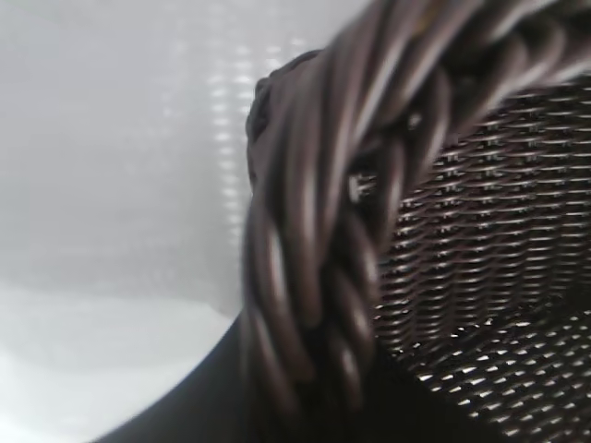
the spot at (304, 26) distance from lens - 0.193 metres
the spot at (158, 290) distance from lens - 0.209 metres
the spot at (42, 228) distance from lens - 0.184 metres
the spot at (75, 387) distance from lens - 0.209 metres
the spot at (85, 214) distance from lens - 0.188 metres
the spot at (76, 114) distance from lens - 0.176 metres
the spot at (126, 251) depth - 0.198 metres
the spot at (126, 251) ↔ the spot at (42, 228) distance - 0.032 metres
